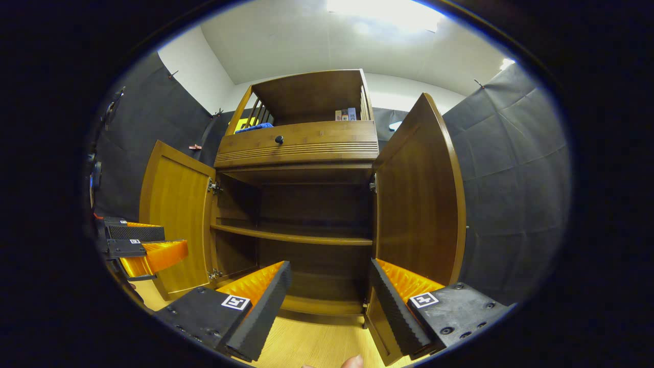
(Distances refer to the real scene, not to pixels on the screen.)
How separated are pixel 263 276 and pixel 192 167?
18.32 inches

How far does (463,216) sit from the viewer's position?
0.11 m

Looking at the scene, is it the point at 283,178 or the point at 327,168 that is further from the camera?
the point at 283,178

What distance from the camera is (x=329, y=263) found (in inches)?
26.52

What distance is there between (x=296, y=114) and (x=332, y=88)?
342 millimetres

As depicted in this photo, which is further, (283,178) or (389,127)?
(389,127)

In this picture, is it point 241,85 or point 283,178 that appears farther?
point 241,85

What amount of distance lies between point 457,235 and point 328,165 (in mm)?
379

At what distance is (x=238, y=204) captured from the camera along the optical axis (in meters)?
0.60

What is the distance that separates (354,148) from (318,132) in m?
0.13

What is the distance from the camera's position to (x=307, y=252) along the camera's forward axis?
27.49 inches

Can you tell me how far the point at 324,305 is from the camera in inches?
16.22

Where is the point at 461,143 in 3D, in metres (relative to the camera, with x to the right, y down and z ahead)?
(0.924, -0.348, 0.827)

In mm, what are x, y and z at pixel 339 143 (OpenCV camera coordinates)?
(30, -144, 451)

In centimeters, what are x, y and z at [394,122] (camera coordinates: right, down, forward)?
(52.9, -59.7, 114.8)

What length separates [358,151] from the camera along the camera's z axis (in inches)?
17.07

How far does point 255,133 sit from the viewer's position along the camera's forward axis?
0.51 metres

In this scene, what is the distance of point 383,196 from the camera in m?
0.35

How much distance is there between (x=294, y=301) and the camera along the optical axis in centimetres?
42.3

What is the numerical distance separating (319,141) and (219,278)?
25.90 inches

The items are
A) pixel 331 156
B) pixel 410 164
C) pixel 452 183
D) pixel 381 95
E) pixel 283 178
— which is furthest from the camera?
pixel 381 95

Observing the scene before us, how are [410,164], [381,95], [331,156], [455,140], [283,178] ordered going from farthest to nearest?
[381,95]
[455,140]
[283,178]
[331,156]
[410,164]

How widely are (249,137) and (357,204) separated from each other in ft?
1.75
